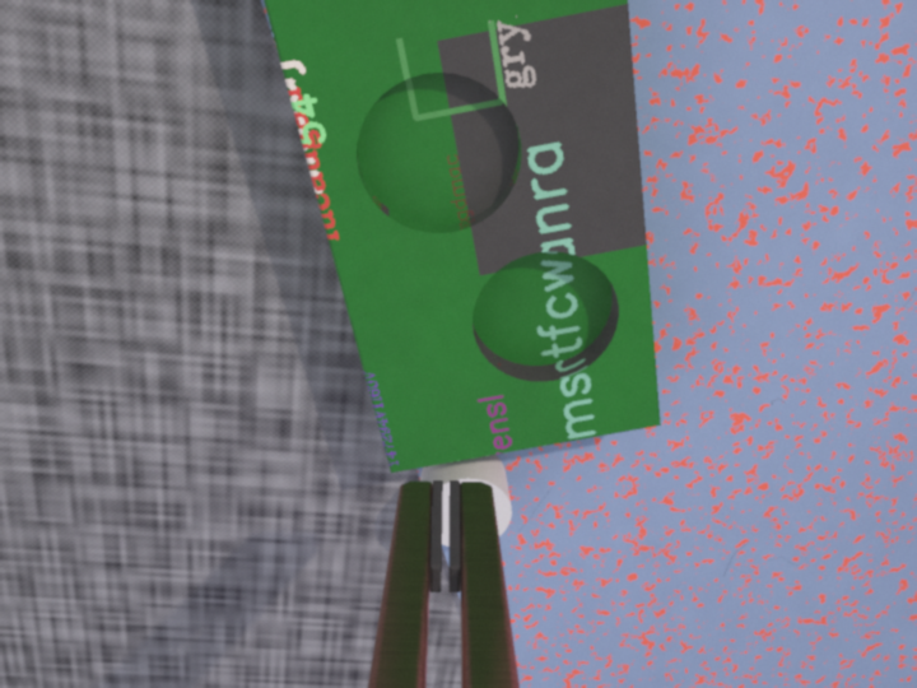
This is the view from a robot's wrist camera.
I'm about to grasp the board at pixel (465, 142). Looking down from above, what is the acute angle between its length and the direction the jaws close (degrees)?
about 79 deg

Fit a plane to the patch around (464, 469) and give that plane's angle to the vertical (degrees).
about 0 deg

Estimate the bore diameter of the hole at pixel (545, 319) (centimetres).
about 3 cm

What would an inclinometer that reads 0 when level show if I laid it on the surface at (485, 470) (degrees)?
about 90 deg

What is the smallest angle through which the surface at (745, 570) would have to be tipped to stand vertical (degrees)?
about 90 deg

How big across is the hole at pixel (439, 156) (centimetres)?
about 3 cm

